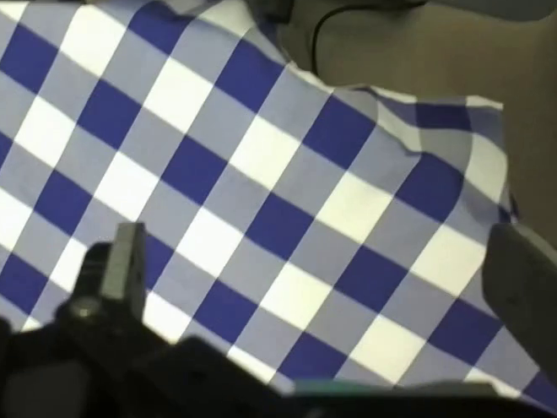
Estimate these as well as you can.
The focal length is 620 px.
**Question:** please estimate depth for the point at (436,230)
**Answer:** 476 mm

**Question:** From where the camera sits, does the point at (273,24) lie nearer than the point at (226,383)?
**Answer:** no

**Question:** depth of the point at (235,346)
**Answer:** 511 mm

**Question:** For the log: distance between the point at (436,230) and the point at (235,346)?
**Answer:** 182 mm

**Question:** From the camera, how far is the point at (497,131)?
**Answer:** 498 mm

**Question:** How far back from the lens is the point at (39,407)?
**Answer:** 109 mm

